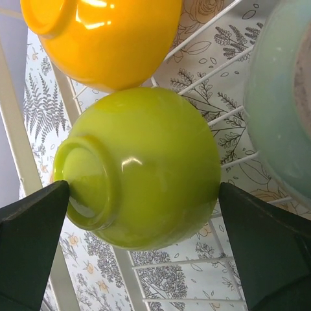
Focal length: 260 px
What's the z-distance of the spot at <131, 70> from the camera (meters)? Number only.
0.160
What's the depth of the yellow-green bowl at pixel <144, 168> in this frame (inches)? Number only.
4.8
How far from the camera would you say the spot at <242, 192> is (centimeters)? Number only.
12.5
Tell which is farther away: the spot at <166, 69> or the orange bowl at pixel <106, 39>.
spot at <166, 69>
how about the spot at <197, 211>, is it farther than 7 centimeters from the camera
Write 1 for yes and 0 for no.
1
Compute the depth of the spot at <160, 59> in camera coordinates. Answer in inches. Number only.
6.5
